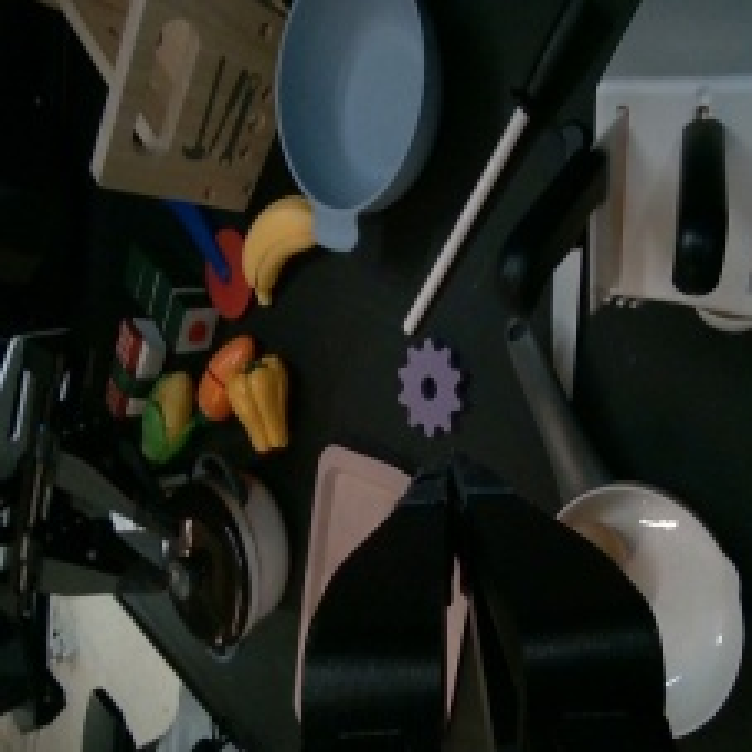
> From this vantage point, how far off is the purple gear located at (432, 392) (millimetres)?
About 374 millimetres.
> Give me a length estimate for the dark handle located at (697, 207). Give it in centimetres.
About 5 centimetres.
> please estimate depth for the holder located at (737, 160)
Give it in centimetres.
About 17 centimetres.
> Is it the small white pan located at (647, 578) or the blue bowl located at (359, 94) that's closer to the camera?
The small white pan.
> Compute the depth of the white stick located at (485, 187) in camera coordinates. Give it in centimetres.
About 33 centimetres.
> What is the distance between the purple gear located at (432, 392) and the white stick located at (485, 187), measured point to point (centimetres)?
About 11 centimetres.
